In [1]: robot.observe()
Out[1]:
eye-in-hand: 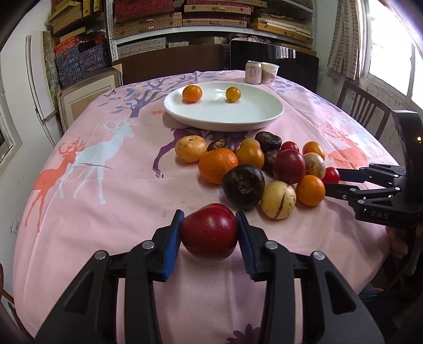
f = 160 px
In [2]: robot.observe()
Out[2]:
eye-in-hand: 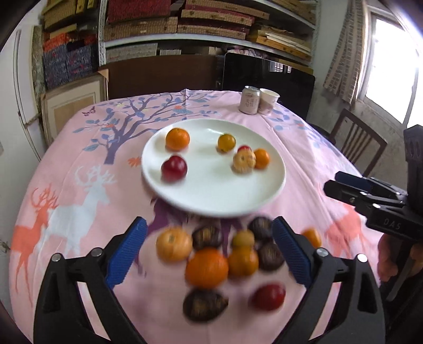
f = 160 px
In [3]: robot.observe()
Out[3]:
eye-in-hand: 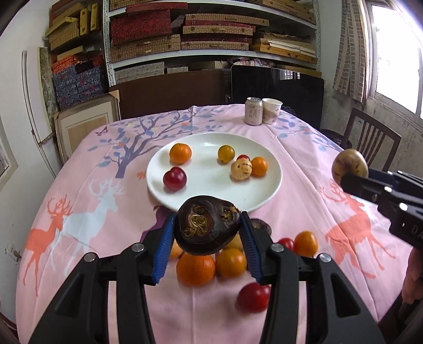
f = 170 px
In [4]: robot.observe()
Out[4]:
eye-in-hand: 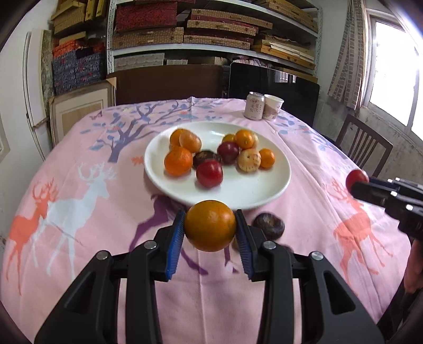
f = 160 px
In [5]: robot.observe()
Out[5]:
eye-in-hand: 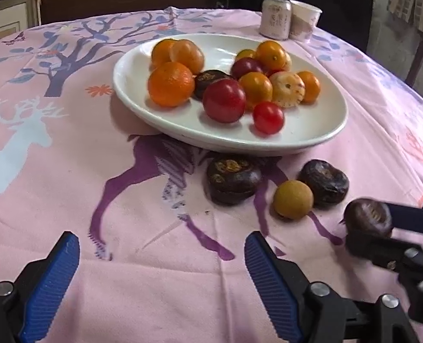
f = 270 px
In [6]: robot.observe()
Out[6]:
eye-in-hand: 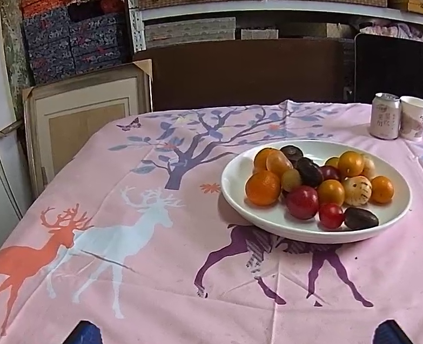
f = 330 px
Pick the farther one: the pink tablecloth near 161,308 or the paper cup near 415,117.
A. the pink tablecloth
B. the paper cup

B.

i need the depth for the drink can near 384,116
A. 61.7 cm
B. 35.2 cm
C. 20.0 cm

A.

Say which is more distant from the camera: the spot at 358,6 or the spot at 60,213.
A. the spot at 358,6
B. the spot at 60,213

A.

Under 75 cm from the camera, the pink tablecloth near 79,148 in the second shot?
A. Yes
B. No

A.

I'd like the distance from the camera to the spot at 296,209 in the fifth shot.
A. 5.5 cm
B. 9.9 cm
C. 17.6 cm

C.

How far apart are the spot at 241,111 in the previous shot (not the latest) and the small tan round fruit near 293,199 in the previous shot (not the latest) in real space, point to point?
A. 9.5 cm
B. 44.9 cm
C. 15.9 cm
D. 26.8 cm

A.

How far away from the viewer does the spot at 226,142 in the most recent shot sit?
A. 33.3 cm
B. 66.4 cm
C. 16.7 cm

B.

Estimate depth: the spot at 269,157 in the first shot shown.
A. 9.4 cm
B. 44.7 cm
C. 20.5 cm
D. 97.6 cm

C.

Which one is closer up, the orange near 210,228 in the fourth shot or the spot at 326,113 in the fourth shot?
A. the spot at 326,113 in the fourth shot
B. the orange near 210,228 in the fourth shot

B.

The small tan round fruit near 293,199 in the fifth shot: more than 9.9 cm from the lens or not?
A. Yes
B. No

A.

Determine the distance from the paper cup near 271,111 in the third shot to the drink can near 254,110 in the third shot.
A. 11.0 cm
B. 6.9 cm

B.

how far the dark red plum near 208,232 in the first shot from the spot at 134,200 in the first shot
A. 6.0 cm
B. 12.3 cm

B.

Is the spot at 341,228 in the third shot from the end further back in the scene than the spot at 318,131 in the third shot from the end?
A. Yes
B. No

B.

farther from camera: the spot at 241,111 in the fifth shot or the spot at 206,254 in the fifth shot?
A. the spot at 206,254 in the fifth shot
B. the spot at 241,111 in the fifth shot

B.

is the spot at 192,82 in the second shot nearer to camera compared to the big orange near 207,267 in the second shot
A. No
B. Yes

A.

